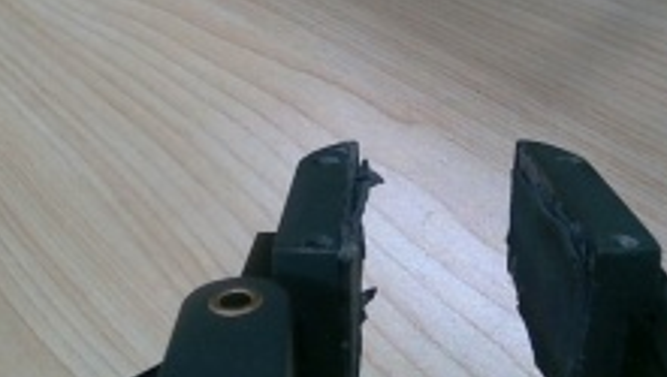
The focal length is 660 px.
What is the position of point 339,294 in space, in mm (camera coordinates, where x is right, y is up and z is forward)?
(1, -12, 78)

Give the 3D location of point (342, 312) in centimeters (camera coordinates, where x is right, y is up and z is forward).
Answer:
(0.1, -1.5, 7.9)

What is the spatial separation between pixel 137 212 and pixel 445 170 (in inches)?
3.85

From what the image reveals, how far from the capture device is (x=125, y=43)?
257 millimetres

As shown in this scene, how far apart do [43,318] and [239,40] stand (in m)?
0.111

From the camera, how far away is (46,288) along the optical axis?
0.207 meters

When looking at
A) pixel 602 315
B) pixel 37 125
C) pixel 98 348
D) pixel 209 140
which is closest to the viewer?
pixel 602 315

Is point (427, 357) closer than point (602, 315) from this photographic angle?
No

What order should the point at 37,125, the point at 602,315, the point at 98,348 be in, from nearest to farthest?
the point at 602,315 → the point at 98,348 → the point at 37,125

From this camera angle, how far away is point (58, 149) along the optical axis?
237mm

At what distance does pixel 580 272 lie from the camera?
74mm

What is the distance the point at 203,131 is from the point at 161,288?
55 millimetres

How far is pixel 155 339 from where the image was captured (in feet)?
0.609

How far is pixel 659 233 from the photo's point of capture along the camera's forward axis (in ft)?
0.510

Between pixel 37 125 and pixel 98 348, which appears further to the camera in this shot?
pixel 37 125

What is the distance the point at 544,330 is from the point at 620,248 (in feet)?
0.071

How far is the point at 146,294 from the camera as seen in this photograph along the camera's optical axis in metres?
0.194

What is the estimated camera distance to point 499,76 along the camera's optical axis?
0.194 meters

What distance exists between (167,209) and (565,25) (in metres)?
0.136

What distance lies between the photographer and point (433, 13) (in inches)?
8.50

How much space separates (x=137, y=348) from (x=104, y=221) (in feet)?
0.155

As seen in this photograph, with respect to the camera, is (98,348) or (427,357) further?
(98,348)

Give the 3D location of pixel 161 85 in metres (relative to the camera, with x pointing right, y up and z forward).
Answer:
(-0.061, 0.037, 0.238)
